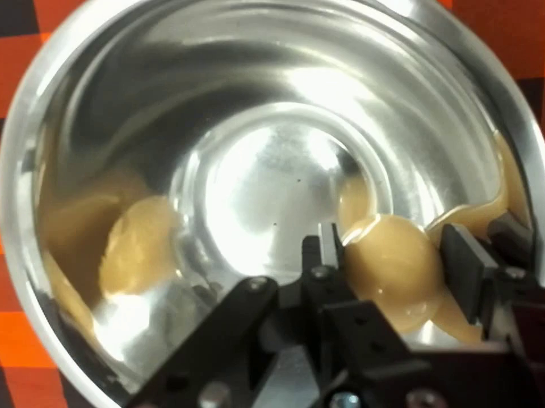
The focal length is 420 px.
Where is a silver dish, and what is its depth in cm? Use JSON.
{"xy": [230, 103], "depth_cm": 19.4}
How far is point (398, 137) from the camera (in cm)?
18.4
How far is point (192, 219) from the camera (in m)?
0.212
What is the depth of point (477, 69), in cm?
12.8
